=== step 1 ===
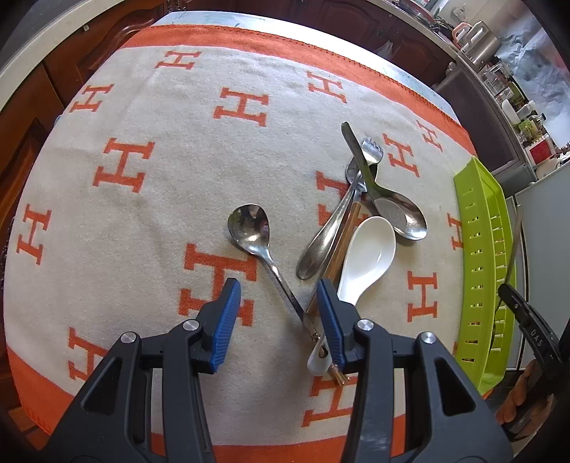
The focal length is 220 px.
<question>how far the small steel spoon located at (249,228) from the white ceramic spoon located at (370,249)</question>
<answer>9 cm</answer>
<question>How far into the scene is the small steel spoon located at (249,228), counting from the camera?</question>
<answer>13 cm</answer>
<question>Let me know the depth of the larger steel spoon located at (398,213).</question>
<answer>17 cm</answer>
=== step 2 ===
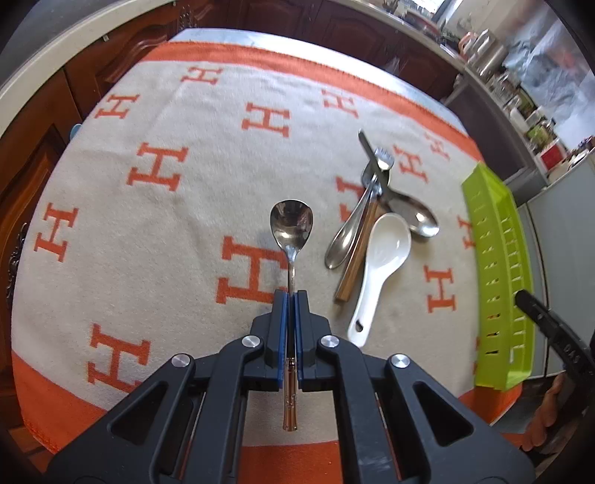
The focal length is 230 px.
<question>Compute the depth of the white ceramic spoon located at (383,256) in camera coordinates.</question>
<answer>17 cm</answer>
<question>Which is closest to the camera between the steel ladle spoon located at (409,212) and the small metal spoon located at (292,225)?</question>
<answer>the small metal spoon</answer>
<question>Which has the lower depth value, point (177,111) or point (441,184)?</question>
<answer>point (177,111)</answer>
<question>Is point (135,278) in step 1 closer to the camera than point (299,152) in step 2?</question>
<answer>yes</answer>
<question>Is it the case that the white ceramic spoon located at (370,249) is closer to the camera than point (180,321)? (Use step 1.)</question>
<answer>no</answer>
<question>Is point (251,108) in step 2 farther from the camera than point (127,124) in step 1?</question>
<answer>yes</answer>
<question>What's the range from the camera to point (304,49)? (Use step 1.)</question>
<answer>24 cm</answer>
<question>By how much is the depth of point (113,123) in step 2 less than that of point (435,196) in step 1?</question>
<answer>5 cm</answer>
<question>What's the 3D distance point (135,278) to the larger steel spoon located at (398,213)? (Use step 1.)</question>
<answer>21 cm</answer>
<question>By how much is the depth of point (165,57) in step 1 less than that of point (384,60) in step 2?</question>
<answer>56 cm</answer>
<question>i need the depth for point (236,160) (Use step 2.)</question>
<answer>18 cm</answer>
